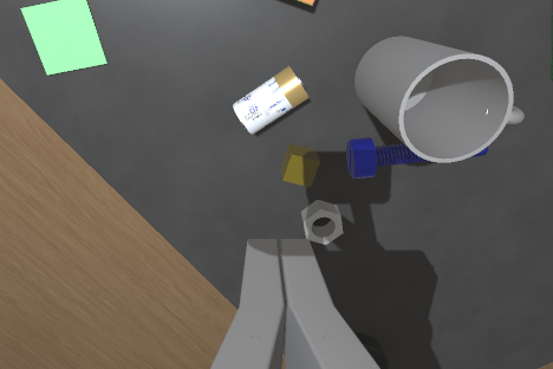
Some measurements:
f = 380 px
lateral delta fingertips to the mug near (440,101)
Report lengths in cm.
right 15.5 centimeters

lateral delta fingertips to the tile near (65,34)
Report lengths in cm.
left 16.9 centimeters

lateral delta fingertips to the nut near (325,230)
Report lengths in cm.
right 7.3 centimeters

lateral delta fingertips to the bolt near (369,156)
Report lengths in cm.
right 10.0 centimeters

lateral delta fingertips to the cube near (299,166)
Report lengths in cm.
right 3.9 centimeters

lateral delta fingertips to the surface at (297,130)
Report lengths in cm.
right 3.9 centimeters

